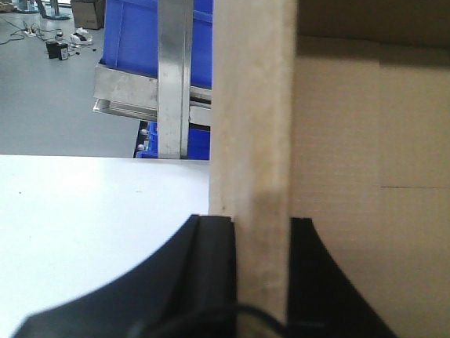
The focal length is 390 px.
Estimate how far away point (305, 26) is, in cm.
33.5
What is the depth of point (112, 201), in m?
0.718
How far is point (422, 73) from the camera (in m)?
0.352
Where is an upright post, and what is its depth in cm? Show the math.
Pixel: (174, 63)
Edges: (158, 71), (191, 71)
Size in the image = 191 - 158 = 33 px
Actual size ~ 6.7 cm
Distance from the camera = focal length * actual size / size in the image = 390 * 6.7 / 33 = 79.2 cm
